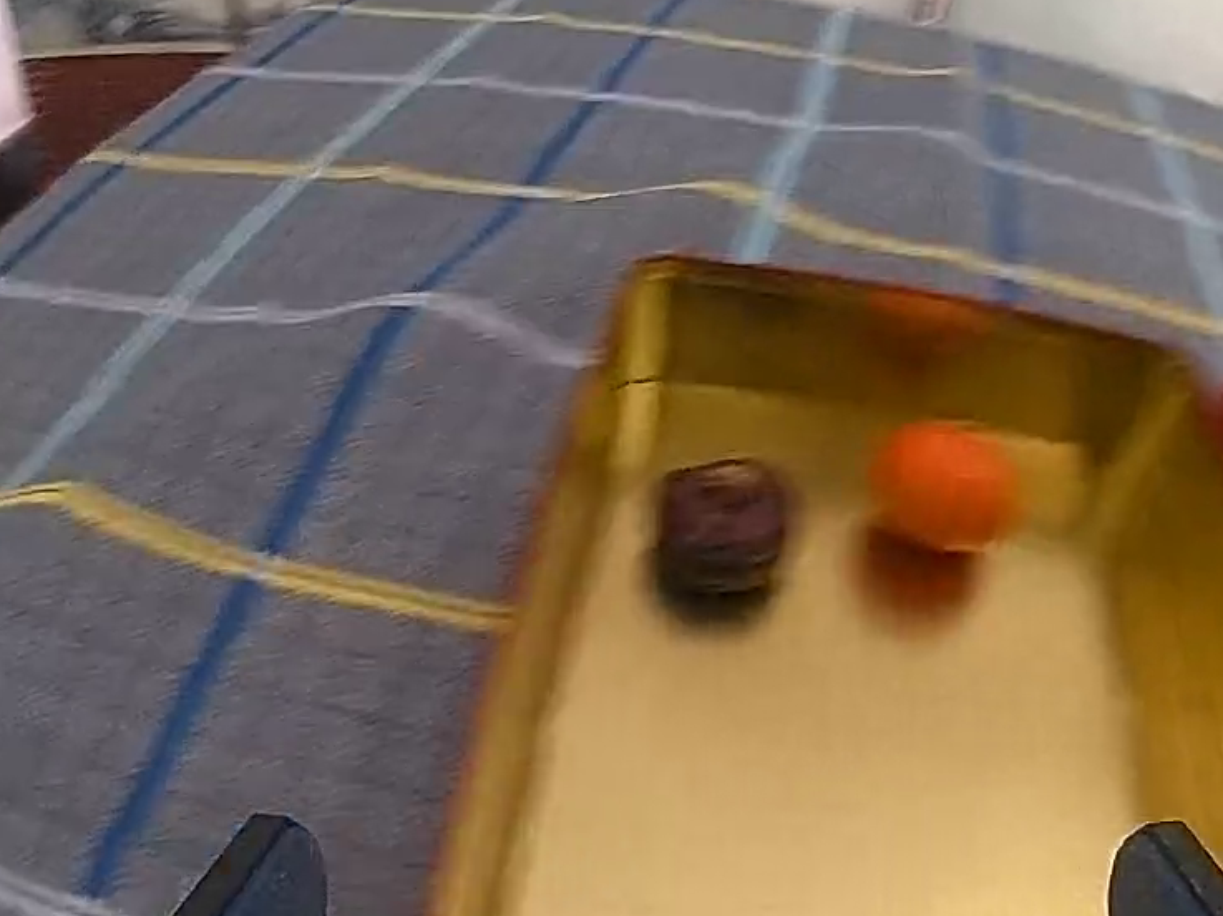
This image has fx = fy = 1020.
open gripper how much for the dark fruit at (724, 528)? In millimetres, please. Answer in JSON.
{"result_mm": 33}
checking depth order, the dark fruit at (724, 528) or the gold tin at (877, 908) nearer the camera? Answer in JSON.
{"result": "gold tin"}
distance from camera to the orange at (941, 485)? In millimetres, please. Answer in JSON.
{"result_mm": 263}
Report the depth value at the counter at (130, 409). In millimetres, please. Answer in JSON.
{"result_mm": 293}
